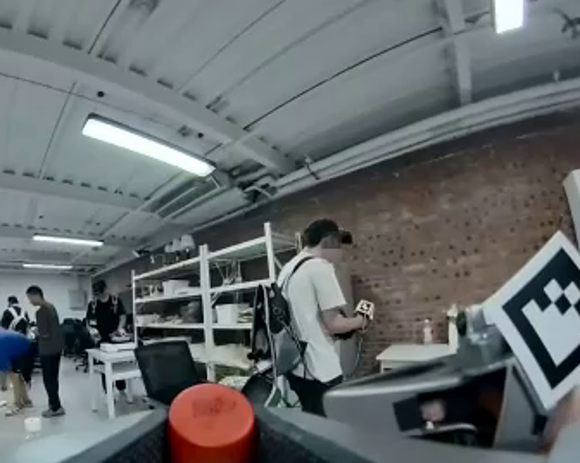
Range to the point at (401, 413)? 13 cm
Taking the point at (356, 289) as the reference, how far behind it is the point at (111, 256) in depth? 185 cm
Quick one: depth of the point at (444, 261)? 236 cm
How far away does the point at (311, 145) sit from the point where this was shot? 306 cm
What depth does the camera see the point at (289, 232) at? 322 cm
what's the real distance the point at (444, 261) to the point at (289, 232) 167 cm
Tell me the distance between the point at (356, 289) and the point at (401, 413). 269 cm
